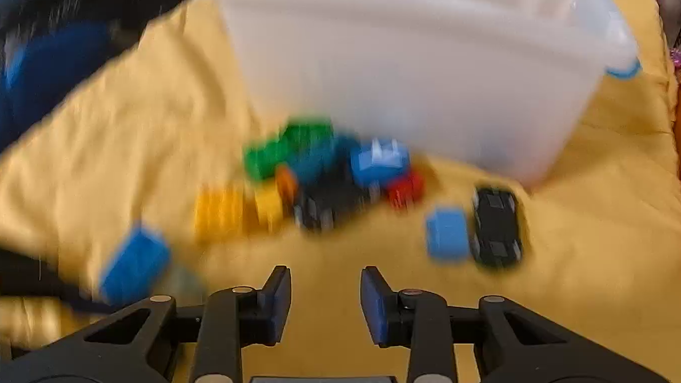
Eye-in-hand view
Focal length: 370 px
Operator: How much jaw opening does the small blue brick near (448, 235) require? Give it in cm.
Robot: 2.5cm
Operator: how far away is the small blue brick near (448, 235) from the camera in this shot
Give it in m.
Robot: Looks like 0.206m.
